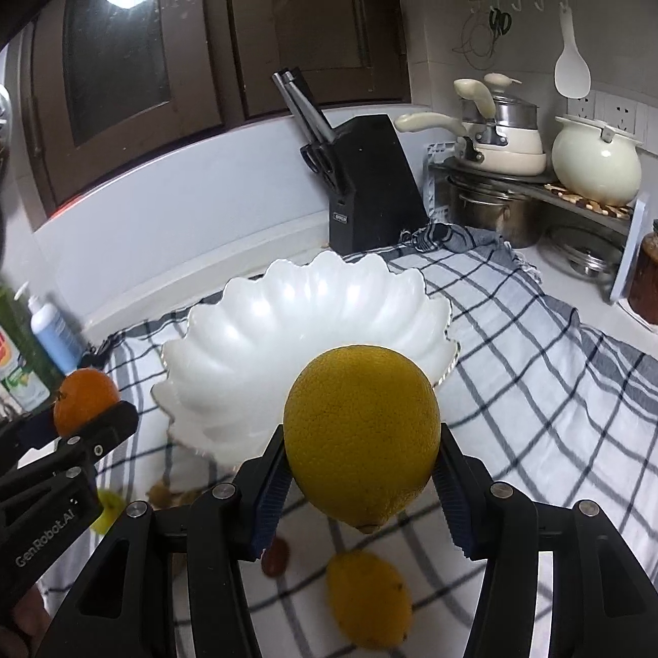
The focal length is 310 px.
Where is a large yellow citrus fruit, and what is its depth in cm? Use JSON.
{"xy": [362, 430], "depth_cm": 8.1}
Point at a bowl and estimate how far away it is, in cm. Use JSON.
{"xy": [296, 334], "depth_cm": 36.2}
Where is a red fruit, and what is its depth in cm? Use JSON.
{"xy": [275, 556], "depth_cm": 17.9}
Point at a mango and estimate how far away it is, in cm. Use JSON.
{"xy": [370, 598], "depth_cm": 14.0}
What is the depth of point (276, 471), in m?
0.084
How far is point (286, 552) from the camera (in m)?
0.183
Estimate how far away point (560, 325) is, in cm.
32.3
